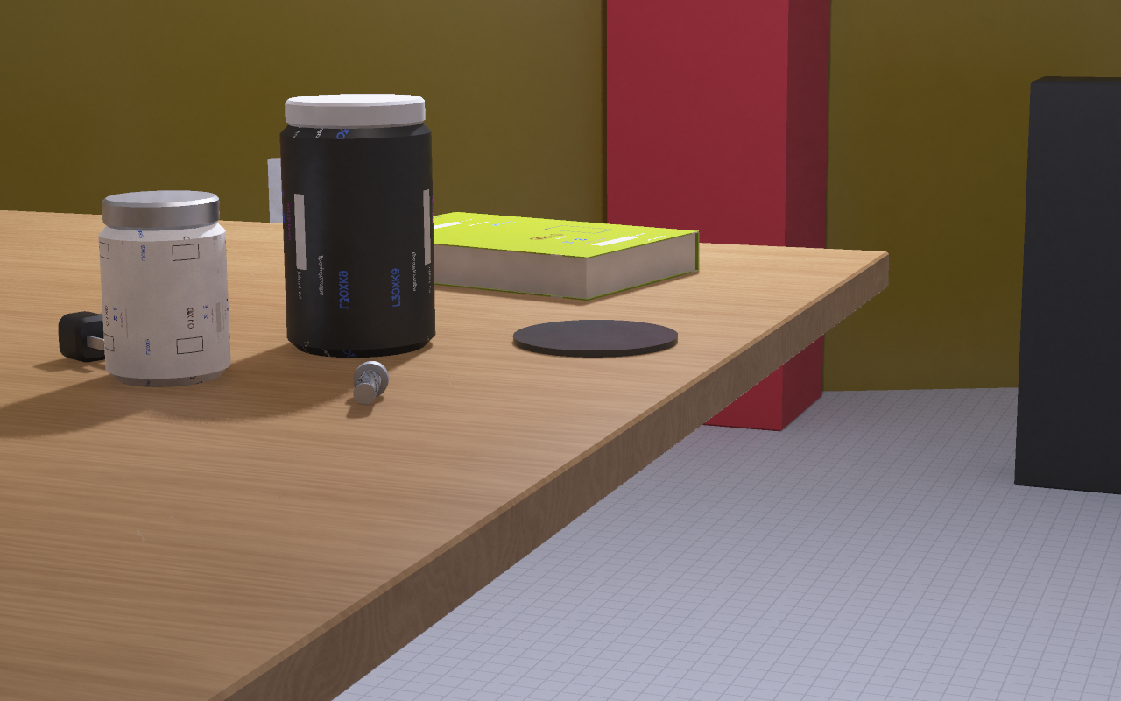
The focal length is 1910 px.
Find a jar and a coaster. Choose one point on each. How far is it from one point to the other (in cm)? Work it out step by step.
Jar: at (164, 288), depth ≈ 103.3 cm
Coaster: at (595, 338), depth ≈ 115.7 cm
Offset across the image ≈ 23.7 cm
Depth offset = 115.7 - 103.3 = 12.4 cm
Total distance = √(offset across the image² + depth offset²) = √(23.7² + 12.4²) = 26.7 cm
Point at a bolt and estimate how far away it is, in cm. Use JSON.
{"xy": [370, 382], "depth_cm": 98.9}
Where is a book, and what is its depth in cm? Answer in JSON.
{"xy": [557, 255], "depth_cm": 132.0}
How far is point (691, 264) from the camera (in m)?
1.432
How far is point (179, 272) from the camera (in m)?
1.034
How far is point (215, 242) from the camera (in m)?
1.048
